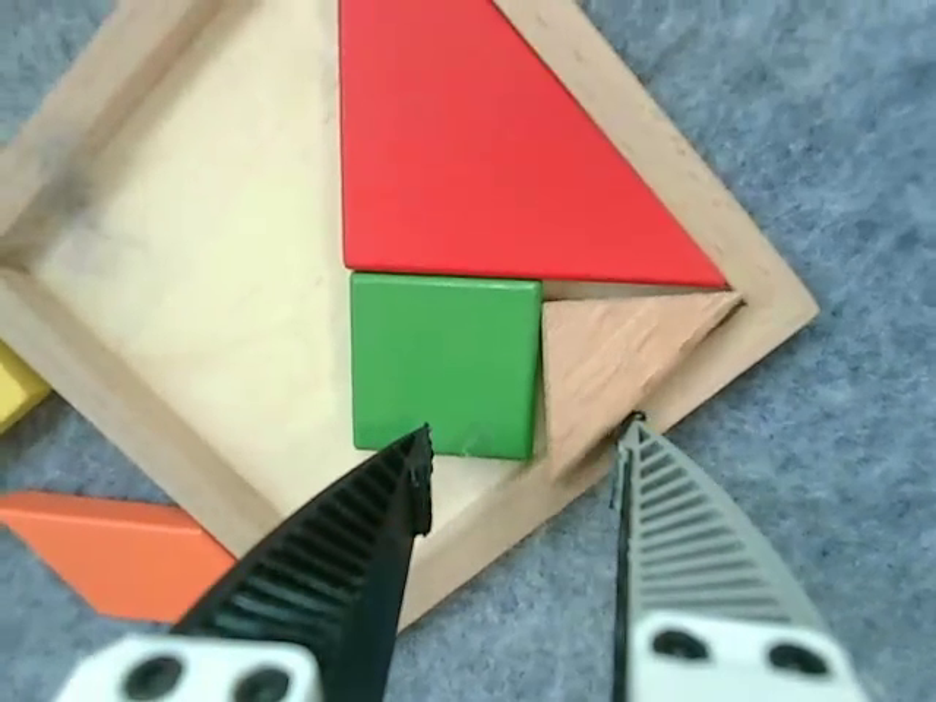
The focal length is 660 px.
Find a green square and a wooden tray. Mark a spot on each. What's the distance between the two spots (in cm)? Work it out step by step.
Green square: pixel (446, 360), depth ≈ 12.5 cm
Wooden tray: pixel (130, 423), depth ≈ 13.7 cm
Difference across the image ≈ 6.7 cm
Depth difference = 13.7 - 12.5 = 1.2 cm
Distance = sqrt(difference across the image^2 + depth difference^2) = sqrt(6.7^2 + 1.2^2) = 6.8 cm
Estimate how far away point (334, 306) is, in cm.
13.2
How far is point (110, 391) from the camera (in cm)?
13.6
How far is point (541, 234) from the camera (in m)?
0.117
